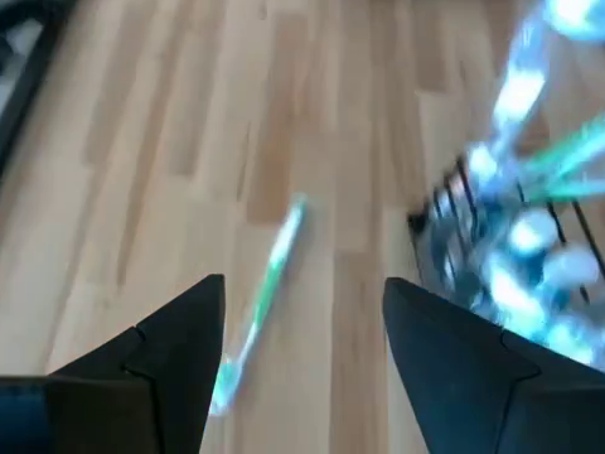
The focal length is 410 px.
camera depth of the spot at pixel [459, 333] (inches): 2.9
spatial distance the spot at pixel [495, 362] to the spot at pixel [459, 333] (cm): 1.0
